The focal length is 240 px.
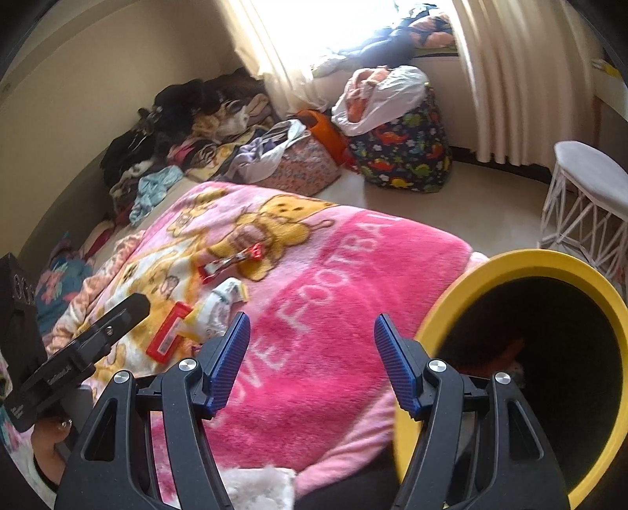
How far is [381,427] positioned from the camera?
0.156 meters

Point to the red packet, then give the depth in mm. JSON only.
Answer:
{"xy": [169, 334], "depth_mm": 264}

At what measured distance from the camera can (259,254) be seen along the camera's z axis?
352 mm

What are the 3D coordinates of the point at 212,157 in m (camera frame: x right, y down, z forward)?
(-0.686, -0.692, 1.455)

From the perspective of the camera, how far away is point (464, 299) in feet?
0.567

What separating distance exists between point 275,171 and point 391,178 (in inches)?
24.64

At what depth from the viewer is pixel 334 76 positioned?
4.147 ft

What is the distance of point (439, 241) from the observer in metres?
0.267

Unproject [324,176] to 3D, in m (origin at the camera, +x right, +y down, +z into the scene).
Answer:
(0.072, -0.497, 1.416)

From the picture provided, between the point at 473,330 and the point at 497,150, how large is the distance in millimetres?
1121

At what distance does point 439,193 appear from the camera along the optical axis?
1.044 metres

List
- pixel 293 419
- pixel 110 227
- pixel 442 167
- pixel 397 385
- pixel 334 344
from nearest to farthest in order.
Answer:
pixel 397 385 → pixel 293 419 → pixel 334 344 → pixel 442 167 → pixel 110 227

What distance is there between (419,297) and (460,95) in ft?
3.944

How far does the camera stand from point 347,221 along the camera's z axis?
0.335m

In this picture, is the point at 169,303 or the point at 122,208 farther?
the point at 122,208

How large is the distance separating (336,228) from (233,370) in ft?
0.869

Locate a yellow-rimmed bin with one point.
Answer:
[524,355]

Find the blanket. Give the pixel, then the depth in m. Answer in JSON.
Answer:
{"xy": [334, 283], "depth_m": 0.275}

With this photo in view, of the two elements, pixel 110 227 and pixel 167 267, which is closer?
pixel 167 267

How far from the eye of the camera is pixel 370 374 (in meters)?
0.190
